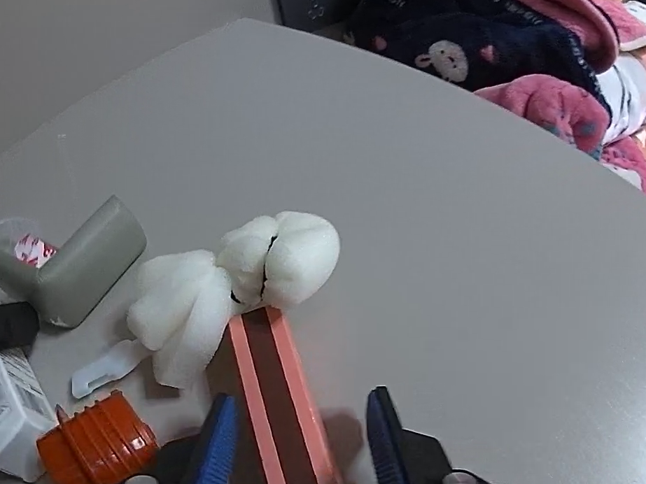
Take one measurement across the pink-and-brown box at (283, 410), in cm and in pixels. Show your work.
Actual span ≈ 2.0 cm
Opposite edges: (249, 423), (313, 400)
Apparent span = sqrt((313 - 249)^2 + (423 - 400)^2) = 68 px
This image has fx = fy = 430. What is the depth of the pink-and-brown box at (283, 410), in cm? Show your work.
Depth = focal length * actual span / apparent span = 430 * 2.0 / 68 = 12.6 cm
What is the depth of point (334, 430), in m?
0.13
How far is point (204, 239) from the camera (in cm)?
19.1
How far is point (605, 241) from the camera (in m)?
0.15
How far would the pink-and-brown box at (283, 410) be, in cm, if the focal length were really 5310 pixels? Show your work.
Depth = focal length * actual span / apparent span = 5310 * 2.0 / 68 = 156.2 cm
